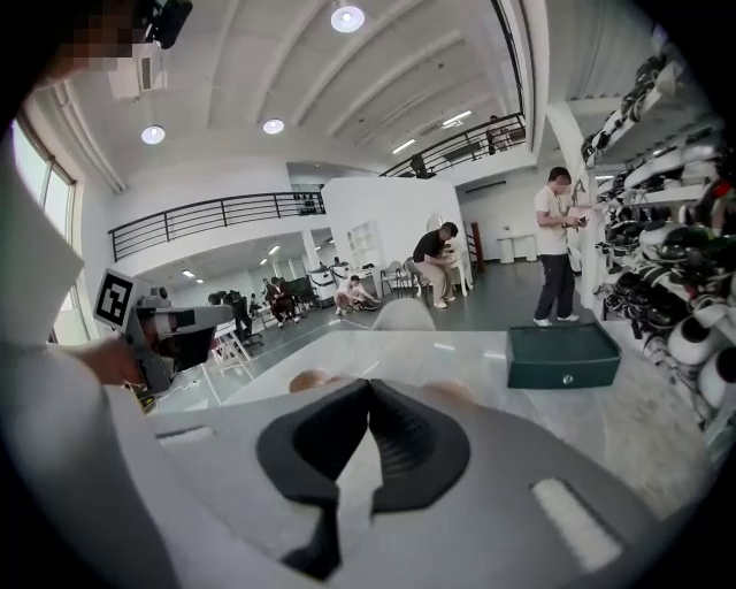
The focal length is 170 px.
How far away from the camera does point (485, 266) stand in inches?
185.02

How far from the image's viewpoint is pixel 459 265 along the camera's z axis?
2.872m

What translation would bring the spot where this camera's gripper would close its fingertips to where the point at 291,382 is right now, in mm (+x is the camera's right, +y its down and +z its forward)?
(-212, 193, 324)

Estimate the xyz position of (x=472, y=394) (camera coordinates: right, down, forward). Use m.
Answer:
(0.224, 0.219, 0.319)

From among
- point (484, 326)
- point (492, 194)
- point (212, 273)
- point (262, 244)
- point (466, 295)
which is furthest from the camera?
point (212, 273)

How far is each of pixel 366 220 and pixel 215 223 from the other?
4132mm

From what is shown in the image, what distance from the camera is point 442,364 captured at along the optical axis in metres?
0.450

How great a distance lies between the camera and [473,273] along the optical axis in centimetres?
428.9

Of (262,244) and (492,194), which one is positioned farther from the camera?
(262,244)

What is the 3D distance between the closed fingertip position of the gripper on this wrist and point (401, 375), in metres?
0.394

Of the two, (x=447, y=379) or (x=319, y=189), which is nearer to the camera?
(x=447, y=379)

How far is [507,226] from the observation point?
13.421 ft

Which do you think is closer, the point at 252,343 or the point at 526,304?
the point at 526,304

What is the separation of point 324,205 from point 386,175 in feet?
8.548

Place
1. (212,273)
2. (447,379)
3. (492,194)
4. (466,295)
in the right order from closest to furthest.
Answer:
(447,379) < (466,295) < (492,194) < (212,273)

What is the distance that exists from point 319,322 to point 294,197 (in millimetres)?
4386

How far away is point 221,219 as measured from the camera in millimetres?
3601

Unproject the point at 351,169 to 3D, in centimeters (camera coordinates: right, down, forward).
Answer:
(-81.8, -543.9, 659.1)

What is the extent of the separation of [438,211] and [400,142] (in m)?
6.308

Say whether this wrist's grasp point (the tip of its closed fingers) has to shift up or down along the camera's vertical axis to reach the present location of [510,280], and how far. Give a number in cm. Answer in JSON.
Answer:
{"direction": "up", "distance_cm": 35.9}

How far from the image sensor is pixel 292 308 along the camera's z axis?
4.059 meters

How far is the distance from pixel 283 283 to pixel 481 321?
13.553ft

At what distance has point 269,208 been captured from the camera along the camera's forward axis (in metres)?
4.528

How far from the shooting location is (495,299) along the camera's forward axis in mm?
2489

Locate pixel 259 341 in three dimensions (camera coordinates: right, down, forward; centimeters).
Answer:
(-230.6, 97.1, 319.7)

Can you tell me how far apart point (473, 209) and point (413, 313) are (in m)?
5.501

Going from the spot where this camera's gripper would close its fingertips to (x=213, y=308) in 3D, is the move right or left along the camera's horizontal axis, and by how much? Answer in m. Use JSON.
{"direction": "left", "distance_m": 0.200}
